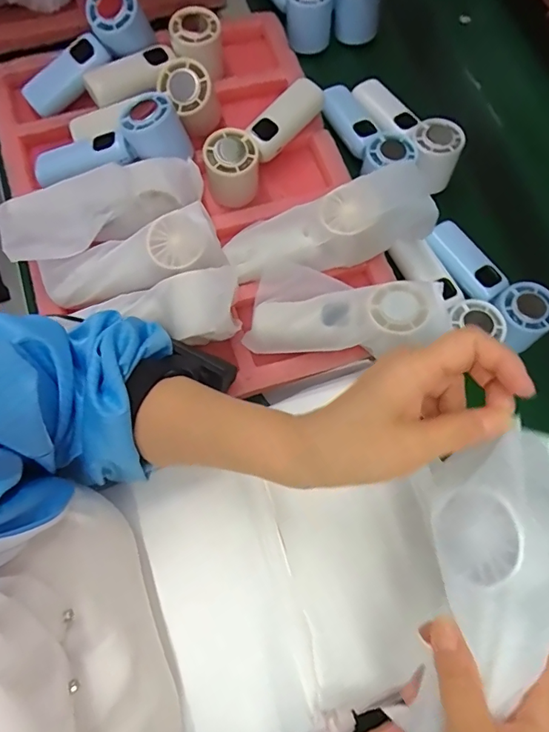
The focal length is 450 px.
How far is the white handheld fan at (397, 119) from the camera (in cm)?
50.0
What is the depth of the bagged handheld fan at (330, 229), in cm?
42.6
